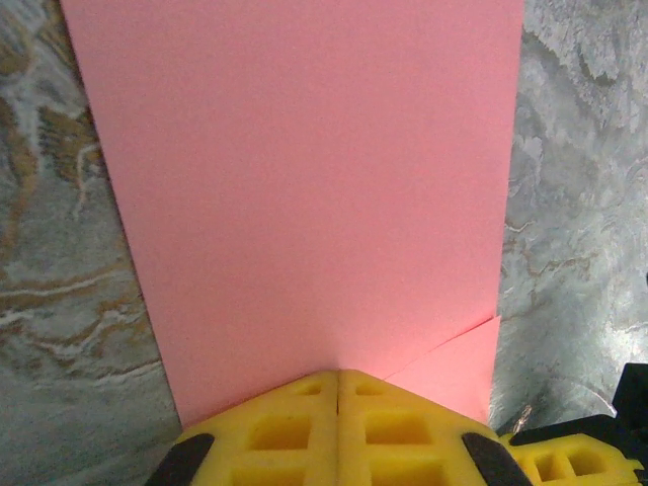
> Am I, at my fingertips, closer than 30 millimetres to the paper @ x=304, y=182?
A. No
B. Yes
A. No
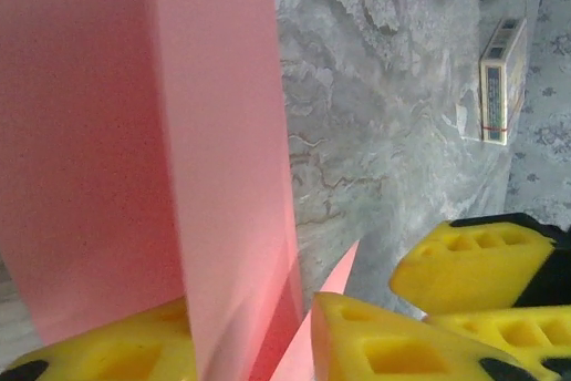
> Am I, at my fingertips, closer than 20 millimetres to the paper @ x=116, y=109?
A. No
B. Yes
A. No
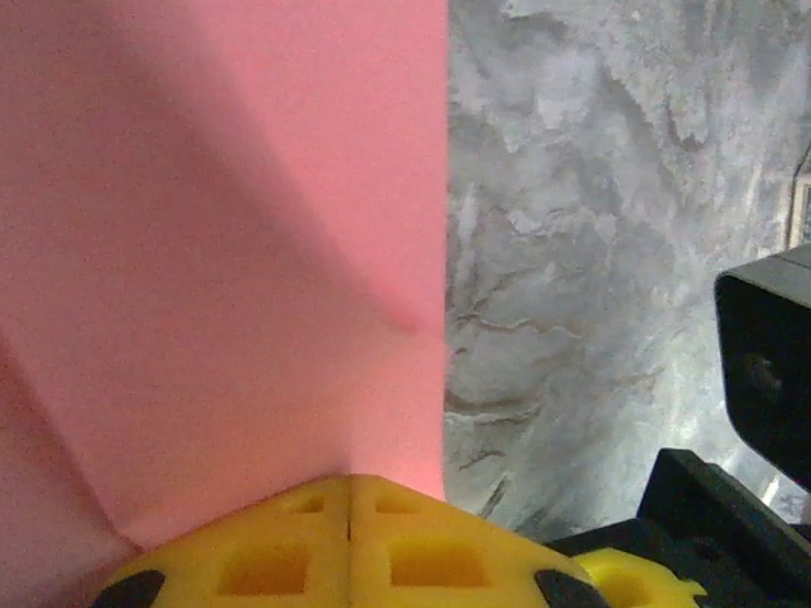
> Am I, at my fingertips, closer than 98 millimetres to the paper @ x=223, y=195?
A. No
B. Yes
B. Yes
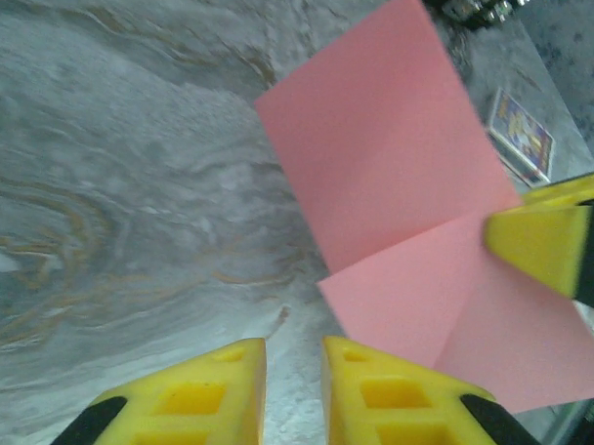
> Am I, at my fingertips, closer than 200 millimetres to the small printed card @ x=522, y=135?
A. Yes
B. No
B. No
